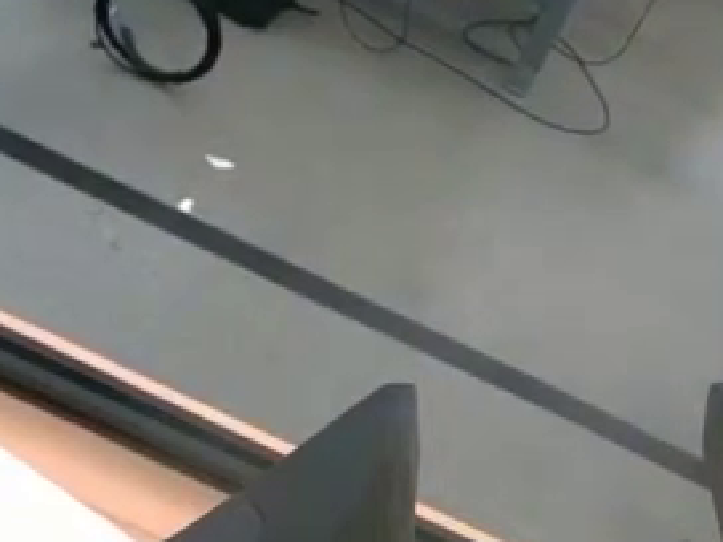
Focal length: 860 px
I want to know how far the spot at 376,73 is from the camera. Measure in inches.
I'd say 94.1 inches.
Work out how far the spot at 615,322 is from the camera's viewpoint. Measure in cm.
195.7 centimeters.
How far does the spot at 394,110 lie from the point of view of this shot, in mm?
I'd estimate 2288 millimeters.
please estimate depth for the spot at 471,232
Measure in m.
It's about 2.033 meters away.
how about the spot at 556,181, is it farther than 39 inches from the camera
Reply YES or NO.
YES
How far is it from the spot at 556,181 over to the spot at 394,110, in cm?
About 47.9 centimeters, straight-line.
